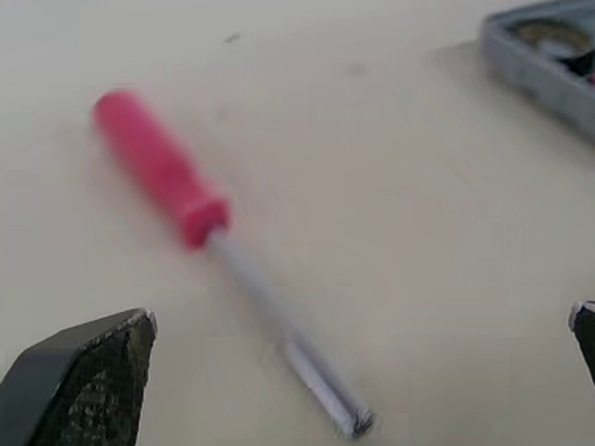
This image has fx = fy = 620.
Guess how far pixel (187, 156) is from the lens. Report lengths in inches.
Pixel (187, 156) appears at a camera distance of 8.8 in.
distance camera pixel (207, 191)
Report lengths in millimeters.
From where the picture was taken, pixel (207, 191) is about 210 mm away.
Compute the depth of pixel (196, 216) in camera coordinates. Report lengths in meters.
Pixel (196, 216) appears at a camera distance of 0.202 m.
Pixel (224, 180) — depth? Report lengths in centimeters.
From where the picture was taken, pixel (224, 180) is about 22.6 cm away.
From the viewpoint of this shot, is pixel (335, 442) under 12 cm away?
no
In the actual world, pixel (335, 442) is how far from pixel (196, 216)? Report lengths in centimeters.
The distance from pixel (335, 442) to pixel (196, 216) is 8.9 cm.
